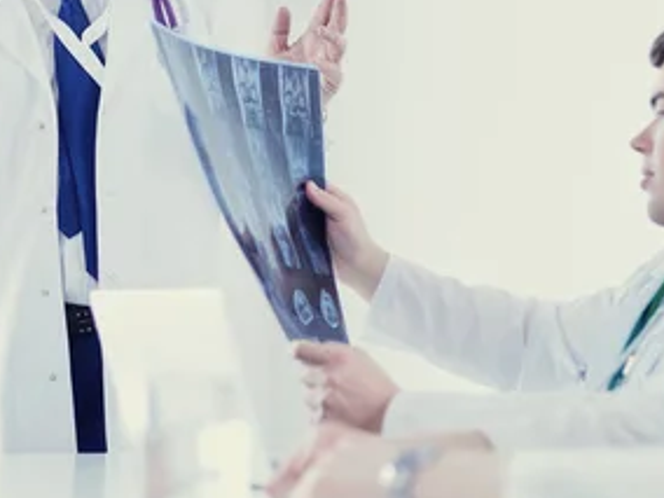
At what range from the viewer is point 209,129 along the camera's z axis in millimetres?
1768

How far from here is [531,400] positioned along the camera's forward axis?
170 cm

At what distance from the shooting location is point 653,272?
86.7 inches

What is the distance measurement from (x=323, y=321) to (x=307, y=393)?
77 millimetres

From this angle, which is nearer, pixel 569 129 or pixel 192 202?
pixel 192 202

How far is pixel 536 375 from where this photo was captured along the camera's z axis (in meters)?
2.37

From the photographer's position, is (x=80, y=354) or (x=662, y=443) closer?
(x=662, y=443)

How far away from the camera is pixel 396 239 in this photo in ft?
16.1

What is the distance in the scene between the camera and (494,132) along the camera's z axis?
480cm

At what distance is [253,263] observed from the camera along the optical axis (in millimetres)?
1747

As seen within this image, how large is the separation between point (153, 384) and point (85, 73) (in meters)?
1.68

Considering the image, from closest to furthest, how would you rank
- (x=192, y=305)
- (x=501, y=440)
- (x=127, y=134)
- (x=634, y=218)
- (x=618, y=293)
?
(x=192, y=305)
(x=501, y=440)
(x=618, y=293)
(x=127, y=134)
(x=634, y=218)

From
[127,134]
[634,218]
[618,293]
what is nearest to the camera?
[618,293]

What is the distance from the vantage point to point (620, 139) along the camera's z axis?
15.1 feet

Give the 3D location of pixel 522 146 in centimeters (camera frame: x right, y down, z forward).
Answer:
(51, -28, 476)

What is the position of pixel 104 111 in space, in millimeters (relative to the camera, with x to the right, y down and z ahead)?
(-339, -205, 2700)

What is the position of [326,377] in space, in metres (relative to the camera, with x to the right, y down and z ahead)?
(-0.01, 0.13, 1.74)

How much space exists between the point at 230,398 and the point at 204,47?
76cm

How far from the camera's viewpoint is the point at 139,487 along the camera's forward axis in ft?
3.59

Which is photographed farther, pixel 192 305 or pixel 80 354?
pixel 80 354

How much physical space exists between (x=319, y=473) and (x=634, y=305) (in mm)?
914

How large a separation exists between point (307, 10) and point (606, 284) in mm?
1148

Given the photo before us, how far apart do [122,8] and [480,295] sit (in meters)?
0.76
